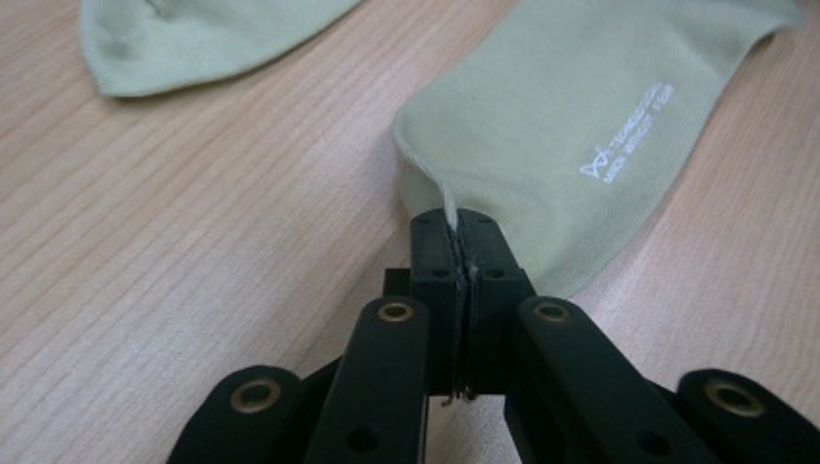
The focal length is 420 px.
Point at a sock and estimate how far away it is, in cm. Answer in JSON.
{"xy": [544, 138], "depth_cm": 12.1}
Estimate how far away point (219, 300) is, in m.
0.111
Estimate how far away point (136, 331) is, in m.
0.107
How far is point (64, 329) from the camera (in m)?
0.106
